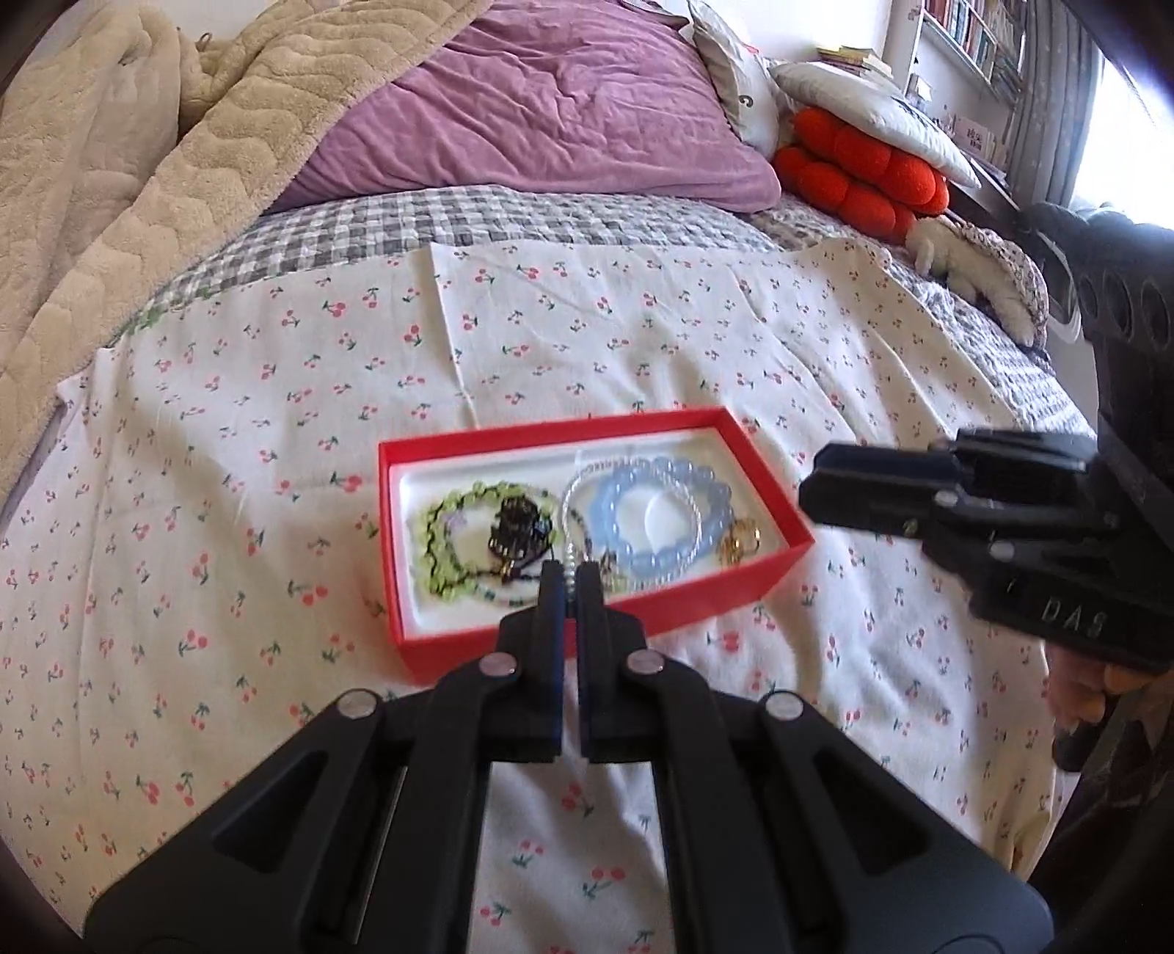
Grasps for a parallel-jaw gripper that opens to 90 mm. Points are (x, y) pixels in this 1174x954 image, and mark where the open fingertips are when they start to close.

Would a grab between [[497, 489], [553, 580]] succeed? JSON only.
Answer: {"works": true}

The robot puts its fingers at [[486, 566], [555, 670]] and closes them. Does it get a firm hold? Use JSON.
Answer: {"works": false, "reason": "misses"}

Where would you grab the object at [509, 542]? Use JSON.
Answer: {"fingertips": [[509, 492], [536, 586]]}

